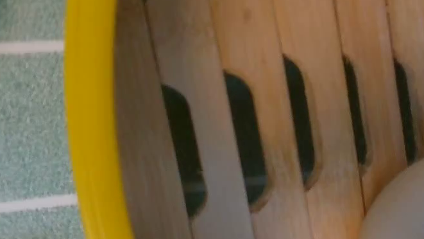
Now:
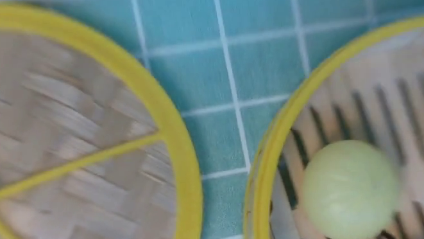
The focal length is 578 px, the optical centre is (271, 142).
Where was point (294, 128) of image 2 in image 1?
out of view
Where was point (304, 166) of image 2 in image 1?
out of view
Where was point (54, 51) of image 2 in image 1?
out of view
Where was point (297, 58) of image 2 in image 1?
out of view
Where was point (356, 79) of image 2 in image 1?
out of view
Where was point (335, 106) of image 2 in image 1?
out of view
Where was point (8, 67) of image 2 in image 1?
out of view
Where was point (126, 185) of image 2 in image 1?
out of view
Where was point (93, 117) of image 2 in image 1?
out of view
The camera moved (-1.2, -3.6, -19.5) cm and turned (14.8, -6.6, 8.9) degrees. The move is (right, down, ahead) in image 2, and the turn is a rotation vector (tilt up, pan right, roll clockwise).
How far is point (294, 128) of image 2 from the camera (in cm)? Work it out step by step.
Same point in image 1: out of view, so can't triangulate
Estimated depth ~ 32.8 cm
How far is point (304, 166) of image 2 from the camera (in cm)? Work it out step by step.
Same point in image 1: out of view, so can't triangulate
Estimated depth ~ 32.8 cm
